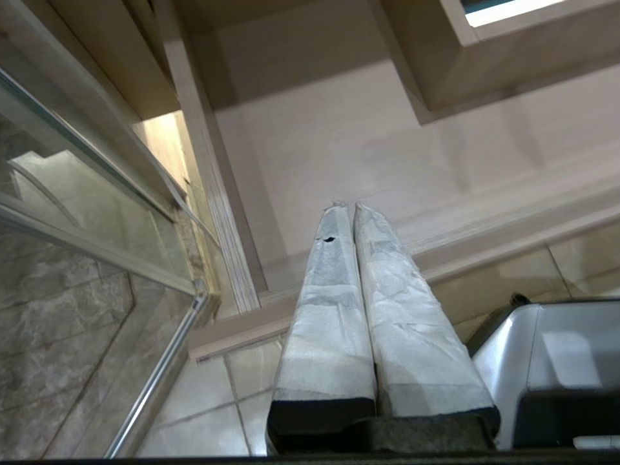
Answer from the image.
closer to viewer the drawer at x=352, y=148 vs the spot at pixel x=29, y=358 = drawer at x=352, y=148
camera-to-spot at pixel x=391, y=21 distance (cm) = 50.1
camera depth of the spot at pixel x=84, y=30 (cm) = 38.9
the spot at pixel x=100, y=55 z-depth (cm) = 42.2
